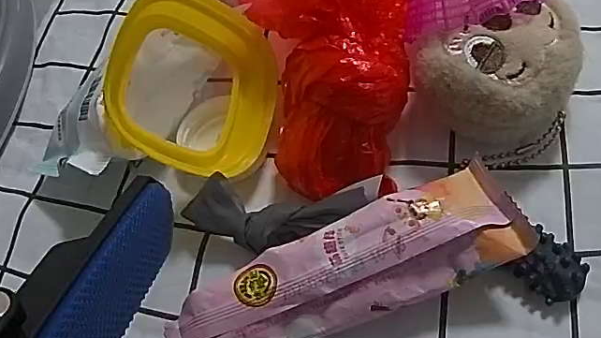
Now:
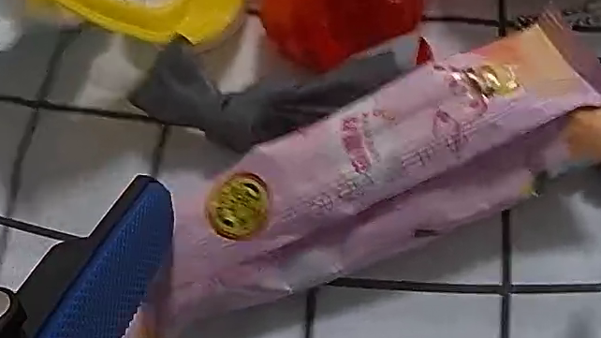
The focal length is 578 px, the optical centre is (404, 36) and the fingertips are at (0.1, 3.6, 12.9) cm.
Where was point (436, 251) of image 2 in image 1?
[391, 323]
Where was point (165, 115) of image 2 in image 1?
[206, 226]
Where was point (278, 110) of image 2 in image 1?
[286, 225]
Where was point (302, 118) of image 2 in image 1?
[302, 231]
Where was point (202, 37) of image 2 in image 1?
[234, 173]
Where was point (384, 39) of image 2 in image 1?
[360, 179]
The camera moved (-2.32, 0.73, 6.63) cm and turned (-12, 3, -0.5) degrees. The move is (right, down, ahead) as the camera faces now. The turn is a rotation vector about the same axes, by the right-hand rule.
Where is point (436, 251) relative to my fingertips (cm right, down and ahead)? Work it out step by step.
Match in image 1: (391, 323)
Lens distortion: large, but it has little effect on this depth
With the camera's turn undone = (391, 323) rotated by (12, -3, 0.5) degrees = (361, 185)
Parallax in x = 361 − 436 = -75 px
Pixels from centre = 361 − 404 = -43 px
Depth = (focal length × move right − pixels from centre × move ahead) / parallax = (578 × (-2.32) − (-43) × 6.63) / (-75) = (-1340.96 − (-285.09)) / (-75) = -1055.87 / (-75) = 14.1 cm
Right of the camera ≈ 0.8 cm
Down from the camera ≈ 5.5 cm
Offset = (right, down, depth) − fingertips = (0.8, 5.5, 14.1) − (0.1, 3.6, 12.9) = (0.7, 1.9, 1.2) cm
If I closed now, would that point be between the fingertips? no
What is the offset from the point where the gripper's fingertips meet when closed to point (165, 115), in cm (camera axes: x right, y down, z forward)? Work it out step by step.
Match in image 1: (206, 226)
Lens distortion: too large to triangulate
Depth ≈ 14.3 cm
Right of the camera ≈ -6.4 cm
Down from the camera ≈ 2.1 cm
Offset = (right, down, depth) − fingertips = (-6.4, 2.1, 14.3) − (0.1, 3.6, 12.9) = (-6.5, -1.5, 1.4) cm
If I closed now, would that point be between the fingertips? no
